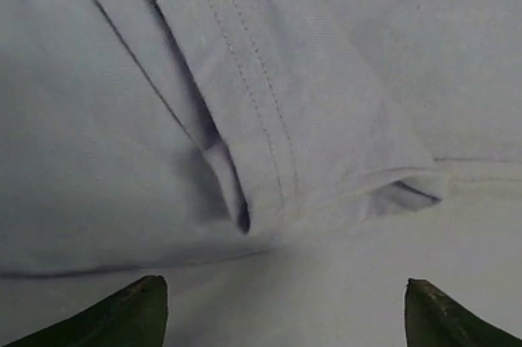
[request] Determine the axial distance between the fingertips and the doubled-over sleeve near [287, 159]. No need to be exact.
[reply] 0.04 m ahead.
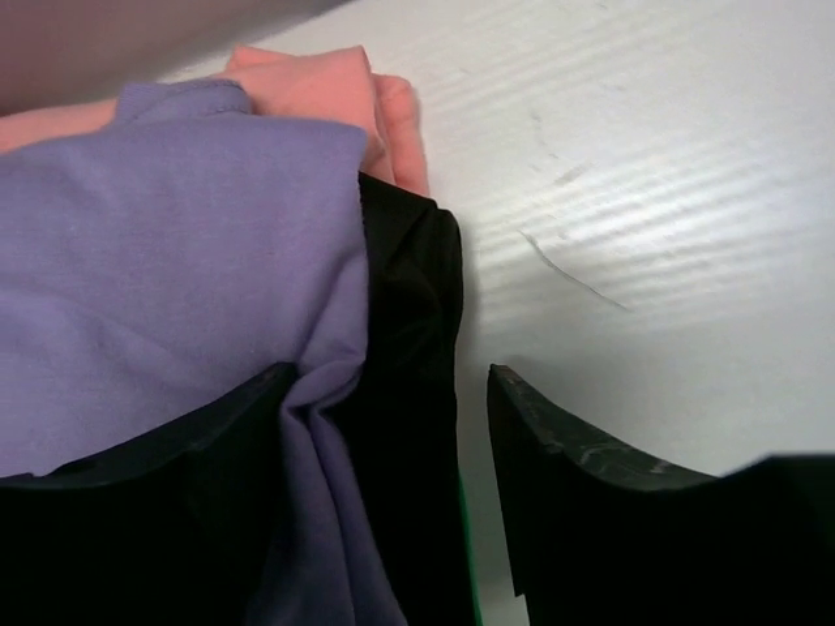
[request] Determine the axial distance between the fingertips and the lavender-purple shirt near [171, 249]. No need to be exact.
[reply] 0.02 m ahead.
